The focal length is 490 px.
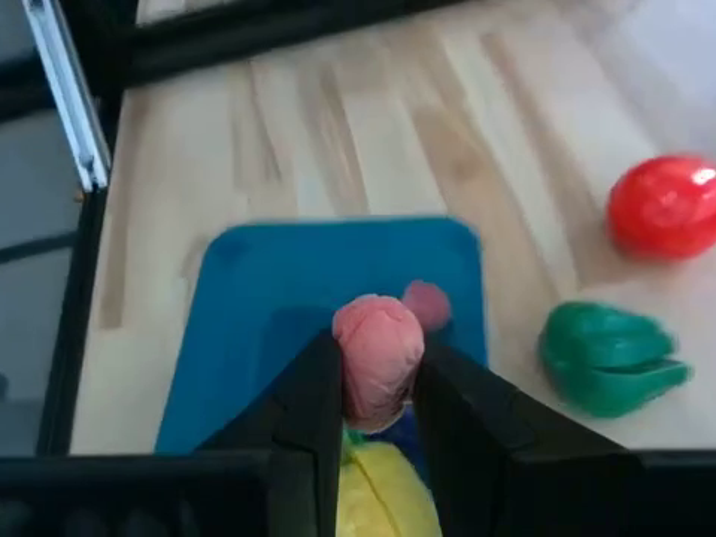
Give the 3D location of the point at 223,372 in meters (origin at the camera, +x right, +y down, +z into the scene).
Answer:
(-0.066, 0.050, 0.234)

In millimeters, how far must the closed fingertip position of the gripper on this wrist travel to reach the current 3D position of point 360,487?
99

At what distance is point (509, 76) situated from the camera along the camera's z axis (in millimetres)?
355

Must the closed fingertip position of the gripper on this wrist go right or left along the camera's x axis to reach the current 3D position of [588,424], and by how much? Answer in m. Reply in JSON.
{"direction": "right", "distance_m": 0.099}

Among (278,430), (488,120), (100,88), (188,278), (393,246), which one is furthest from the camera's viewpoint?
(100,88)

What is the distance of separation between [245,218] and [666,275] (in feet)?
0.810

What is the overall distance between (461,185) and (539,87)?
0.341ft

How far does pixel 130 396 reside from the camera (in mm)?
264

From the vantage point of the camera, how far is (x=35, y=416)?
0.267m

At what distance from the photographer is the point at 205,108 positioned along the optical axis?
38.9cm

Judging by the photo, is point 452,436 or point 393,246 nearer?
point 452,436

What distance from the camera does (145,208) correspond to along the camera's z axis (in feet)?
1.114

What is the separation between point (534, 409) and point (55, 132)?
466 millimetres

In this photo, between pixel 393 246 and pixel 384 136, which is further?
pixel 384 136

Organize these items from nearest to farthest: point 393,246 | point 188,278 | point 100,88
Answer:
point 393,246, point 188,278, point 100,88

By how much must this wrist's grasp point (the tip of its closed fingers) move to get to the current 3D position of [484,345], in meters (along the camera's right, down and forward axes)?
(0.043, 0.012, 0.085)

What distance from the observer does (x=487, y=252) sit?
28.1cm

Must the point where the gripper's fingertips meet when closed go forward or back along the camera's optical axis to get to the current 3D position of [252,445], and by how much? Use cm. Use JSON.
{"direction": "back", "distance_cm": 5.0}

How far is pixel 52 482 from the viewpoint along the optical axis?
3.3 cm

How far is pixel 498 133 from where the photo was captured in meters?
0.328

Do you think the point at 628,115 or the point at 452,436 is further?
the point at 628,115

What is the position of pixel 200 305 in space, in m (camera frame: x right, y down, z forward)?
(-0.071, 0.016, 0.216)

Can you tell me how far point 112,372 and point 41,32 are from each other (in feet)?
0.831

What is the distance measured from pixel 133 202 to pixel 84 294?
7.7cm

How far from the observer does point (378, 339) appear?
0.316ft

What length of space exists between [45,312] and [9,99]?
235 mm

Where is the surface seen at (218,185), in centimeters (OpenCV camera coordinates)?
(-9.9, -5.9, 34.1)
